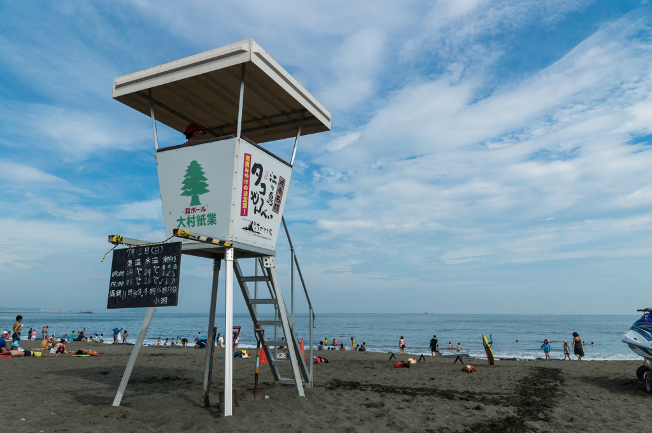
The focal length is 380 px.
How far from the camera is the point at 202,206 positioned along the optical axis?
690 cm

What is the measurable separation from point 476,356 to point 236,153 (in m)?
31.1

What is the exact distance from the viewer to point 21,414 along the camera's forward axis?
20.8 feet

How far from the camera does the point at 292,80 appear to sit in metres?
7.61

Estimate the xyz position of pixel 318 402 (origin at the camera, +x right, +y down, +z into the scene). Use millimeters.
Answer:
(-164, 3825, 7840)

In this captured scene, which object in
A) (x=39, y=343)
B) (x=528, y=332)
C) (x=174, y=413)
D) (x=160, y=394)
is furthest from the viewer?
(x=528, y=332)

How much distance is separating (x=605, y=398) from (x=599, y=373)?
5.60 metres

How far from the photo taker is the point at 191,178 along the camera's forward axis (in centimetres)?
703

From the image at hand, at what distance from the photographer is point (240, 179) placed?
6824mm

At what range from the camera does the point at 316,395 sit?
27.8ft

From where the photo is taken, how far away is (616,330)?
72938mm

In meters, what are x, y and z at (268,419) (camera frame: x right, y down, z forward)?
(-0.96, 3.40, 6.37)

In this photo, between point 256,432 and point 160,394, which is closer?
point 256,432

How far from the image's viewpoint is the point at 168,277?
571cm

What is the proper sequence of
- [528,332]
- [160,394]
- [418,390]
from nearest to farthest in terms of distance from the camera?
[160,394] → [418,390] → [528,332]

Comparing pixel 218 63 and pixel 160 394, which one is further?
pixel 160 394

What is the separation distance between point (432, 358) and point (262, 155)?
19644 mm

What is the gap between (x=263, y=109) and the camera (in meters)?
8.60

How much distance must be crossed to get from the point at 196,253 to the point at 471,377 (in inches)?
401

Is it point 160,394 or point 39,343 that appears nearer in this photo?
point 160,394

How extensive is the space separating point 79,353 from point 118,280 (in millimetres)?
15559

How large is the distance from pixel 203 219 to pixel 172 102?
295cm

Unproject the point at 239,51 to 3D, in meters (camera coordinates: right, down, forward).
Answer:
(-1.47, -2.80, 6.48)
